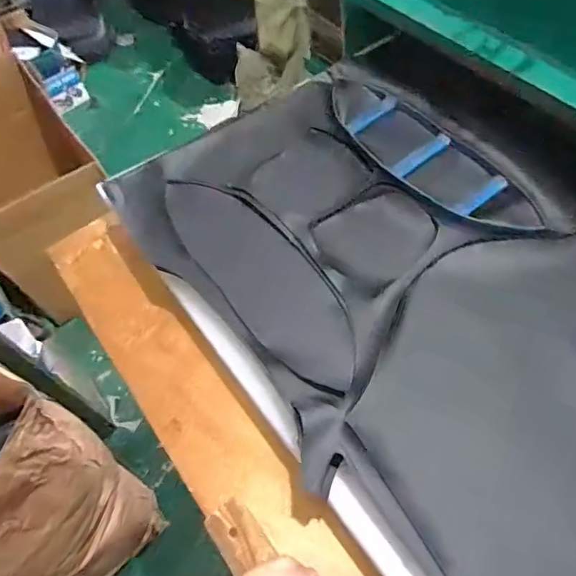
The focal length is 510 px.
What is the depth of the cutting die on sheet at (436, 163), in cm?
64.7
